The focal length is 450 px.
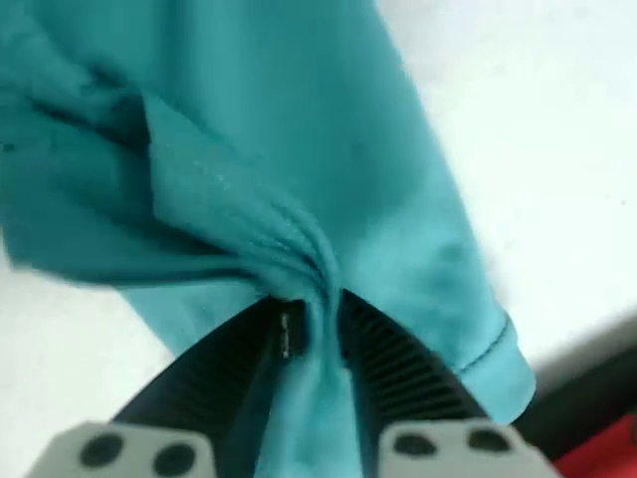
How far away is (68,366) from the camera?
15.6 centimetres

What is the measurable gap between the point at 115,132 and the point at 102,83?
1.3cm

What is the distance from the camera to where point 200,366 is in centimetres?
9.6

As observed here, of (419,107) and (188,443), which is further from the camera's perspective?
(419,107)

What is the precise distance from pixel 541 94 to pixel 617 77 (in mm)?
24

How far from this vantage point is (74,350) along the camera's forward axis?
0.154 meters

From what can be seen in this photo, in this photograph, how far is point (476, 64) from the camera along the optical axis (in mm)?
135

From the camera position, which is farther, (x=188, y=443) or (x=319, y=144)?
(x=319, y=144)

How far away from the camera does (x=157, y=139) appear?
121 millimetres

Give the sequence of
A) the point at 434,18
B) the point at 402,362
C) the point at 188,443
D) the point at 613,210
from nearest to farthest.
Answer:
the point at 188,443 < the point at 402,362 < the point at 434,18 < the point at 613,210

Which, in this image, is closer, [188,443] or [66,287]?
[188,443]

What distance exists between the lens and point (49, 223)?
0.415ft

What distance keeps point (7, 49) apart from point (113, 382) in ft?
0.359

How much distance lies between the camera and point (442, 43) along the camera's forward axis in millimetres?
132

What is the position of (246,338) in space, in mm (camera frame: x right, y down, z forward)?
(-20, 24, 107)

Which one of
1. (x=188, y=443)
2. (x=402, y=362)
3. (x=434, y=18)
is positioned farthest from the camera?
(x=434, y=18)

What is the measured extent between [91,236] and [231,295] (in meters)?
0.043

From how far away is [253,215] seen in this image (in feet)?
0.424

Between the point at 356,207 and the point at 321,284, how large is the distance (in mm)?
25

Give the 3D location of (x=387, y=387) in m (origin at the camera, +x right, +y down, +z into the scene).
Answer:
(0.012, 0.030, 0.091)

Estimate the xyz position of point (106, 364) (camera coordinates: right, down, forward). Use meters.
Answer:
(-0.078, 0.044, 0.157)

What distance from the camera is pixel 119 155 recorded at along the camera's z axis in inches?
4.95

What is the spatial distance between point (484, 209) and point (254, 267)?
0.078 m
